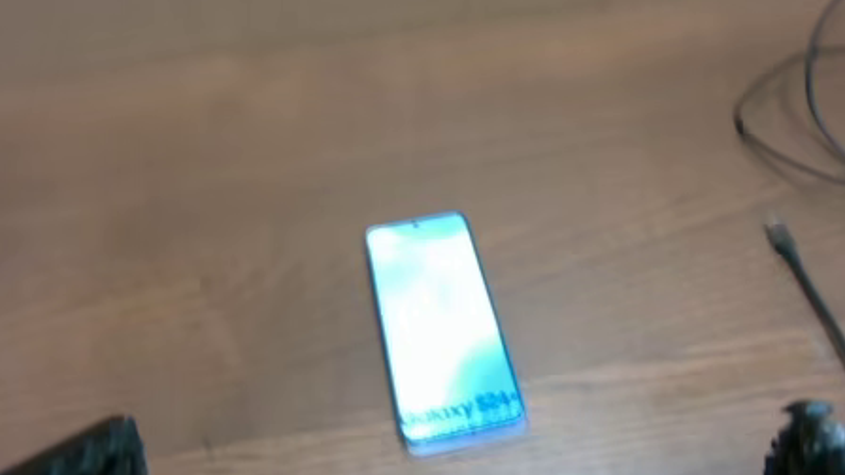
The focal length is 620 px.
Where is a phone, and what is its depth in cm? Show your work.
Location: (455, 393)
Edges: (386, 344), (496, 319)
Apparent span = √((496 − 386)² + (344 − 319)²) = 113 px
Real span ≈ 7.2 cm
Distance = focal length × real span / apparent span = 620 × 7.2 / 113 = 39.5 cm
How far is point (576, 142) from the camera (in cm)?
49.9
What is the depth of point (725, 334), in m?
0.40
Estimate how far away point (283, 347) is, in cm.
39.3
